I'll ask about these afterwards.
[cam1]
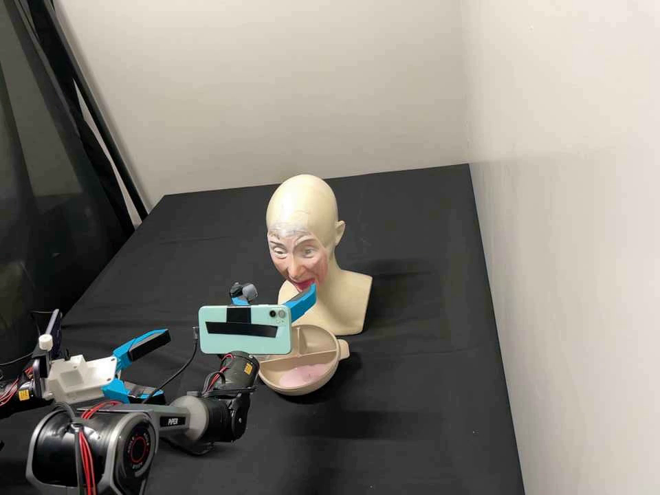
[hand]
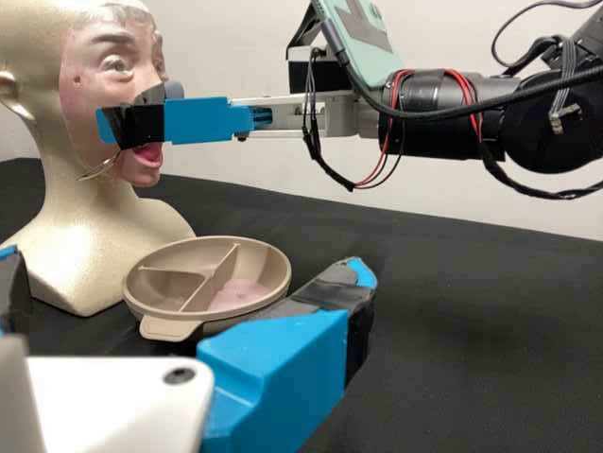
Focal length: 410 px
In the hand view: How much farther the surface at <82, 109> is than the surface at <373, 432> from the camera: 83 mm.
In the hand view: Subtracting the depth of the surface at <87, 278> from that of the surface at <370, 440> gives -176 mm.
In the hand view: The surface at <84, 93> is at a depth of 431 mm.
